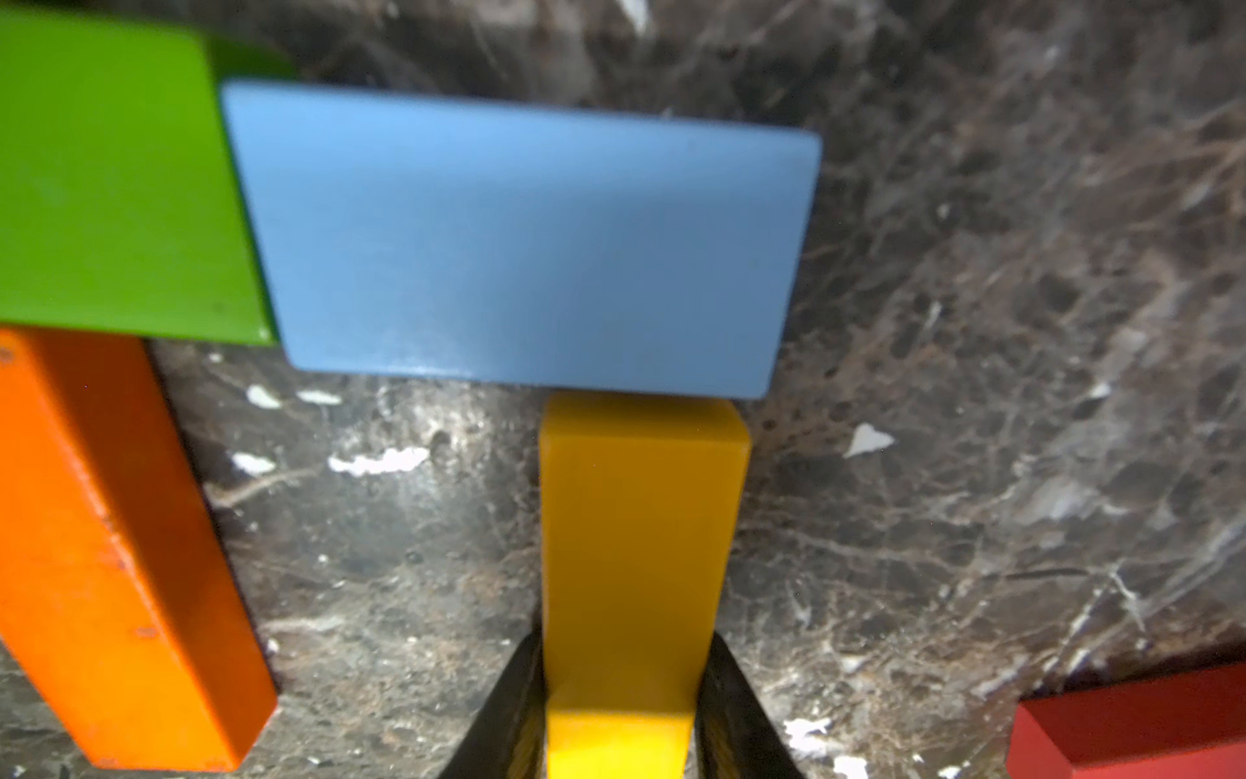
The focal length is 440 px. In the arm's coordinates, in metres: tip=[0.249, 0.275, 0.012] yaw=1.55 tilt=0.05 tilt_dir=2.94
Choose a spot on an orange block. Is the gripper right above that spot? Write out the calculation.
Orange block: pixel (113, 552)
Spot straight below the gripper: (619, 647)
Error right in the picture ≈ -0.078 m
Error up in the picture ≈ 0.037 m
Picture right, in the arm's axes = (cos(yaw), sin(yaw)) = (cos(1.55), sin(1.55)) = (0.021, 1.000)
Picture up, in the arm's axes = (-sin(yaw), cos(yaw)) = (-1.000, 0.021)
Move = error right × picture right + error up × picture up = -0.078 × (0.021, 1.000) + 0.037 × (-1.000, 0.021) = (-0.039, -0.077) m
Target = tip + move = (0.249, 0.275) + (-0.039, -0.077) = (0.210, 0.198) m
Distance to move = √((-0.039)² + (-0.077)²) = 0.086 m
Lined up (within 0.02 m)? 0.086 ≥ 0.02, so no
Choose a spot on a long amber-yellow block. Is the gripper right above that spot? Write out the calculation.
Long amber-yellow block: pixel (637, 540)
Spot straight below the gripper: (619, 647)
Error right in the picture ≈ 0.002 m
Error up in the picture ≈ 0.039 m
Picture right, in the arm's axes = (cos(yaw), sin(yaw)) = (cos(1.55), sin(1.55)) = (0.021, 1.000)
Picture up, in the arm's axes = (-sin(yaw), cos(yaw)) = (-1.000, 0.021)
Move = error right × picture right + error up × picture up = 0.002 × (0.021, 1.000) + 0.039 × (-1.000, 0.021) = (-0.039, 0.003) m
Target = tip + move = (0.249, 0.275) + (-0.039, 0.003) = (0.210, 0.278) m
Distance to move = √((-0.039)² + 0.003²) = 0.039 m
Lined up (within 0.02 m)? 0.039 ≥ 0.02, so no
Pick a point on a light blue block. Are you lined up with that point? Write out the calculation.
Light blue block: pixel (525, 243)
Spot straight below the gripper: (619, 647)
Error right in the picture ≈ -0.012 m
Error up in the picture ≈ 0.079 m
Picture right, in the arm's axes = (cos(yaw), sin(yaw)) = (cos(1.55), sin(1.55)) = (0.021, 1.000)
Picture up, in the arm's axes = (-sin(yaw), cos(yaw)) = (-1.000, 0.021)
Move = error right × picture right + error up × picture up = -0.012 × (0.021, 1.000) + 0.079 × (-1.000, 0.021) = (-0.079, -0.010) m
Target = tip + move = (0.249, 0.275) + (-0.079, -0.010) = (0.170, 0.265) m
Distance to move = √((-0.079)² + (-0.010)²) = 0.080 m
Lined up (within 0.02 m)? 0.080 ≥ 0.02, so no
